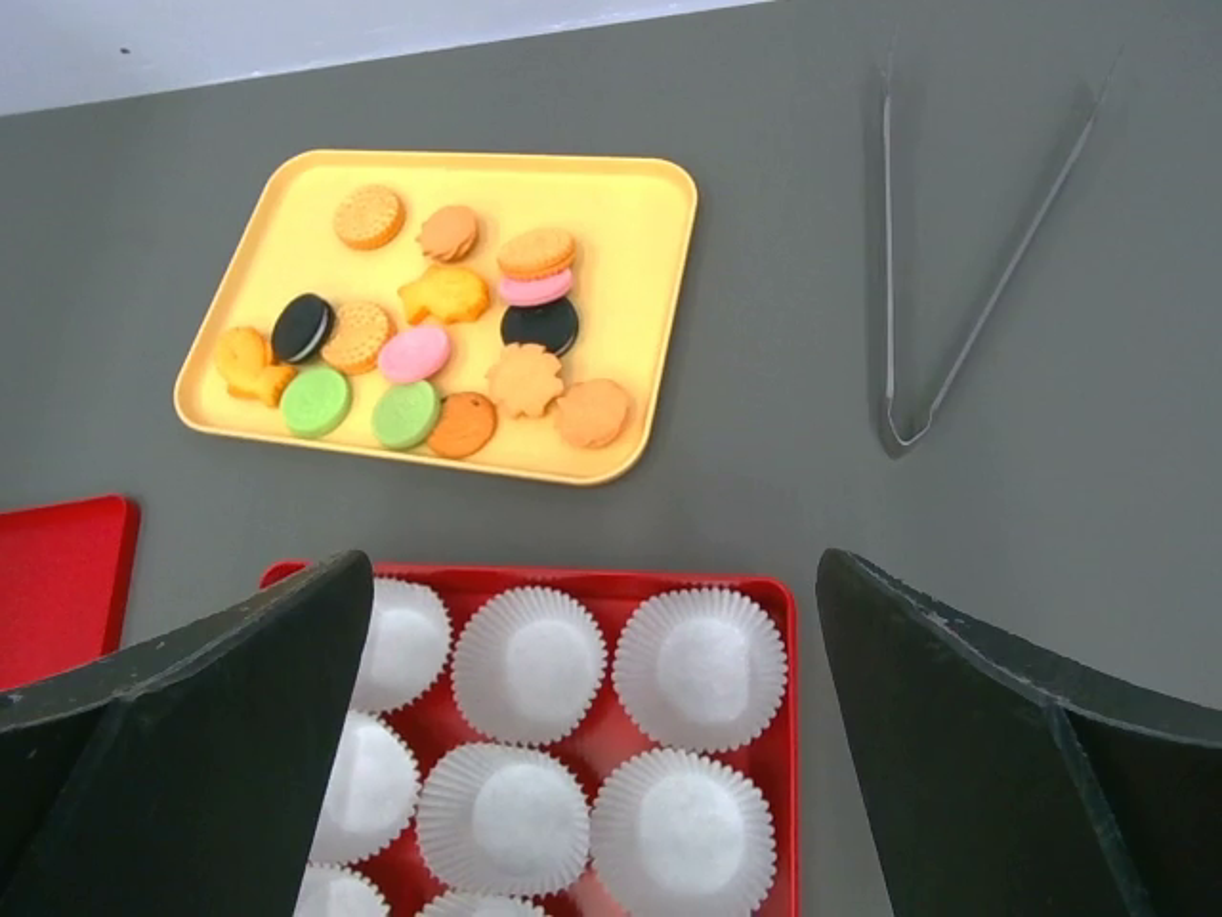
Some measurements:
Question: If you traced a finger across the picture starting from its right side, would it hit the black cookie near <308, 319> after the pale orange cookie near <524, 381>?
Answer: yes

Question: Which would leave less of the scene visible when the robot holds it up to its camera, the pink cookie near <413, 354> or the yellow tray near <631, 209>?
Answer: the yellow tray

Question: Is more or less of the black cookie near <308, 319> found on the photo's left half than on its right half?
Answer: more

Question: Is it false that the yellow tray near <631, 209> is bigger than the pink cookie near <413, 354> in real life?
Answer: no

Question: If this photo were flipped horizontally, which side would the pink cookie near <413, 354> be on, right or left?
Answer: right

